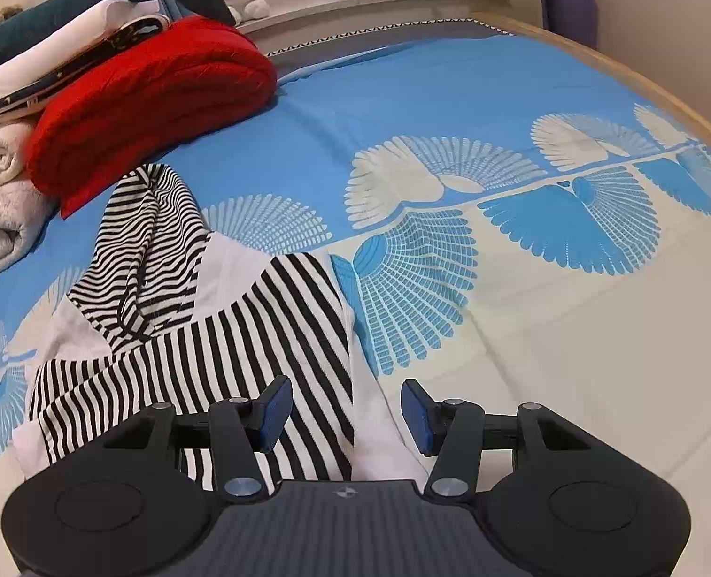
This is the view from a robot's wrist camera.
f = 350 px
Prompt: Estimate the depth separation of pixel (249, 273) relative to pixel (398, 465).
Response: Pixel (249, 273) is farther by 122 mm.

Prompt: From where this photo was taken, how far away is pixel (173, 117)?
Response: I'd say 583 mm.

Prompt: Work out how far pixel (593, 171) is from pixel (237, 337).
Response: Roughly 502 mm in a straight line.

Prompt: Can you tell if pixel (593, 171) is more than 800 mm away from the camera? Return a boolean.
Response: False

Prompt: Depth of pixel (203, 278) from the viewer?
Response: Looks like 360 mm.

